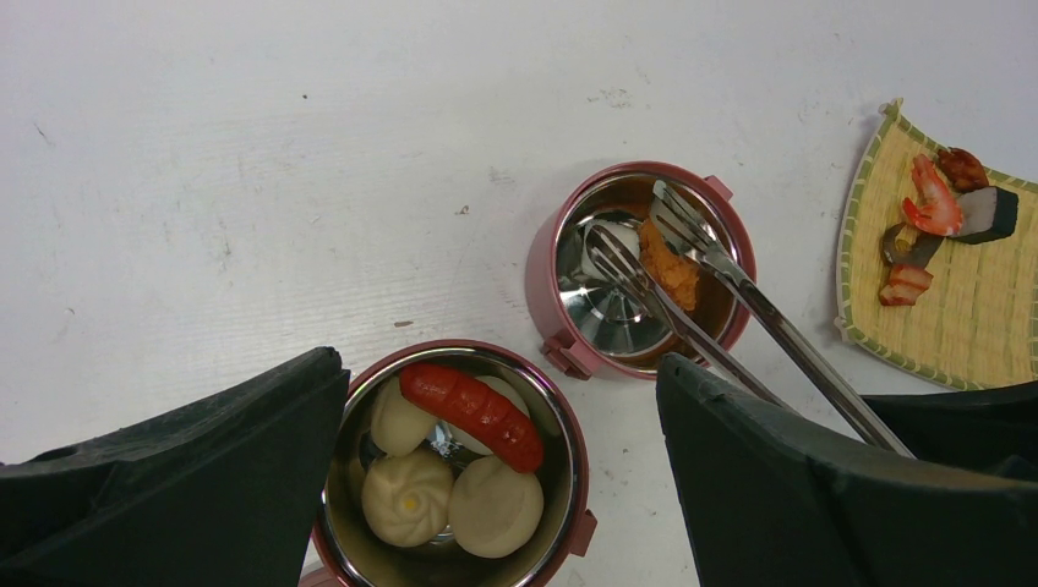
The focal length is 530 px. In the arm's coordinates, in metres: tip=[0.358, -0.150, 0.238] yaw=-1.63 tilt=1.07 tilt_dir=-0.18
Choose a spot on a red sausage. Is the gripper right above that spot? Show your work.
Red sausage: at (441, 390)
Where the gripper would land: (449, 375)
Error right in the image ≈ -0.005 m
Error up in the image ≈ -0.008 m
Image right, in the arm's axes = (cos(yaw), sin(yaw)) = (cos(-1.63), sin(-1.63)) = (-0.059, -0.998)
Image up, in the arm's axes = (-sin(yaw), cos(yaw)) = (0.998, -0.059)
Move = error right × image right + error up × image up = -0.005 × (-0.059, -0.998) + (-0.008) × (0.998, -0.059) = (-0.008, 0.005) m
Goal = tip + move = (0.358, -0.150) + (-0.008, 0.005) = (0.350, -0.145) m
Length of the move = √((-0.008)² + 0.005²) = 0.009 m
Lined up (within 0.02 m)? 0.009 < 0.02, so yes
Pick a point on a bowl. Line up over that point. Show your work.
Bowl: at (361, 559)
Where the gripper would land: (449, 375)
Error right in the image ≈ -0.042 m
Error up in the image ≈ -0.097 m
Image right, in the arm's axes = (cos(yaw), sin(yaw)) = (cos(-1.63), sin(-1.63)) = (-0.059, -0.998)
Image up, in the arm's axes = (-sin(yaw), cos(yaw)) = (0.998, -0.059)
Move = error right × image right + error up × image up = -0.042 × (-0.059, -0.998) + (-0.097) × (0.998, -0.059) = (-0.094, 0.048) m
Goal = tip + move = (0.358, -0.150) + (-0.094, 0.048) = (0.264, -0.102) m
Length of the move = √((-0.094)² + 0.048²) = 0.106 m
Lined up before moving (within 0.02 m)? 0.106 ≥ 0.02, so no
